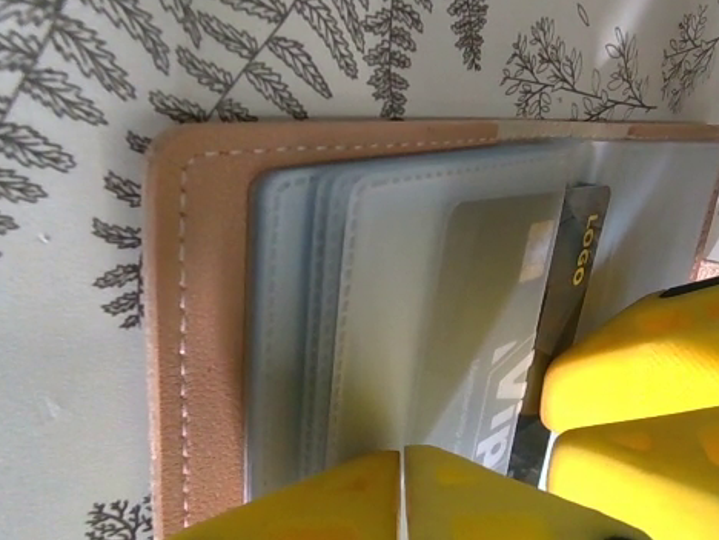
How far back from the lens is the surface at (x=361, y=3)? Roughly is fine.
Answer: About 8 centimeters
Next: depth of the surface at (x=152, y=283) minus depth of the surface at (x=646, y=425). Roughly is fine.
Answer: About -3 centimeters
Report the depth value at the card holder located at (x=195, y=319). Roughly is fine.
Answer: About 7 centimeters
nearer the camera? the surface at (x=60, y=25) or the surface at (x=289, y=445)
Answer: The surface at (x=60, y=25)
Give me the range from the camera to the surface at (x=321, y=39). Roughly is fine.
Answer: About 8 centimeters
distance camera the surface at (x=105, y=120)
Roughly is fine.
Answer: About 6 centimeters
